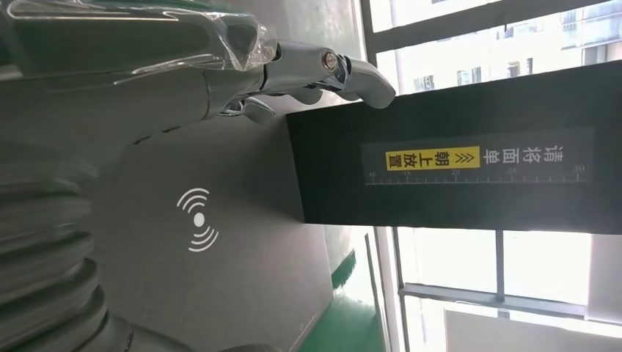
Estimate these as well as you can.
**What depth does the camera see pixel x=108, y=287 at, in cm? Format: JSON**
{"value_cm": 18.9}

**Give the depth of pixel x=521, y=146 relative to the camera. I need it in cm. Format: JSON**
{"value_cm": 27.3}

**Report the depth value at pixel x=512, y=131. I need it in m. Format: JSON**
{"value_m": 0.275}

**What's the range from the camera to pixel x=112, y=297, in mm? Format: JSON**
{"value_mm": 192}

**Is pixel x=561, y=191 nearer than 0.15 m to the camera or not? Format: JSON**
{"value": false}

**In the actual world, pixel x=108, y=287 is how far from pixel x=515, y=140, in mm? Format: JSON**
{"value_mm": 329}

